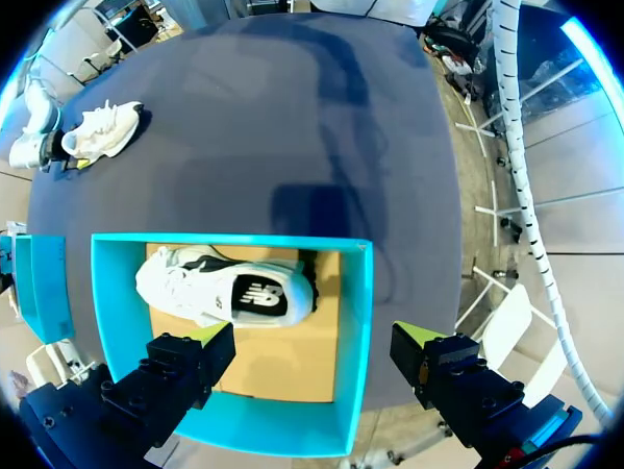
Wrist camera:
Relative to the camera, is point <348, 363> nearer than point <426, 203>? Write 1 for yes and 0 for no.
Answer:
1
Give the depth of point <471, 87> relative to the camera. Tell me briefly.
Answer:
Along the camera's viewing axis, point <471, 87> is 110.9 centimeters out.
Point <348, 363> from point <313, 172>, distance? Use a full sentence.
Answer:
Point <313, 172> lies at a distance from point <348, 363> of about 28.9 centimeters.
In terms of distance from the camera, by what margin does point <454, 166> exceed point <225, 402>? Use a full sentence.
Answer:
Point <454, 166> is more remote from the camera than point <225, 402> by 7.6 centimeters.
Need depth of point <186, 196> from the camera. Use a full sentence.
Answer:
The estimated depth of point <186, 196> from the camera is 34.2 centimeters.
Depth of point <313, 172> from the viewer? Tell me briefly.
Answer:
The z-distance from the camera to point <313, 172> is 35.0 centimeters.
